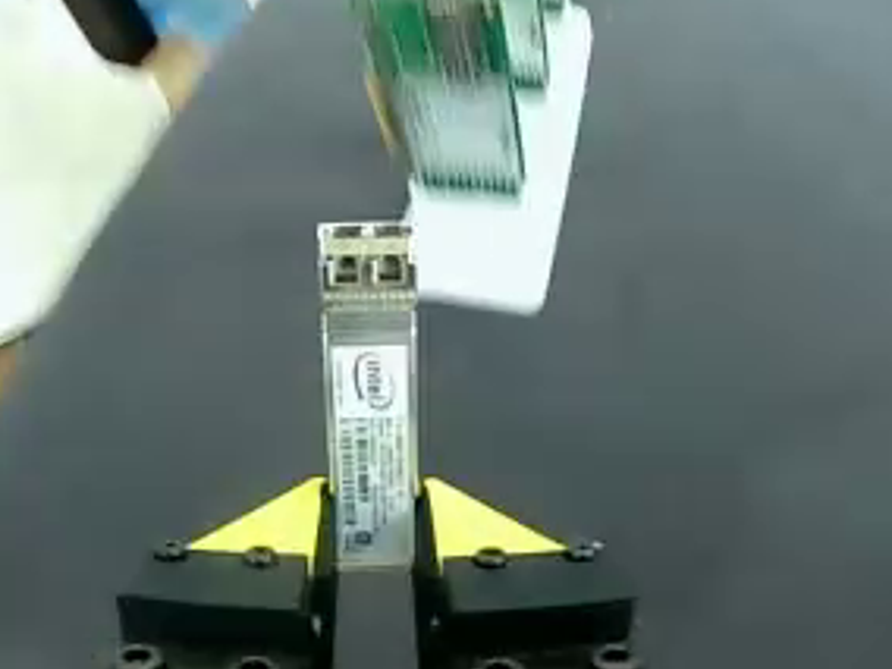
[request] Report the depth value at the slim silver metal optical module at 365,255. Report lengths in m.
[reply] 0.104
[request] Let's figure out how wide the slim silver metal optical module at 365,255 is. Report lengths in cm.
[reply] 1.4
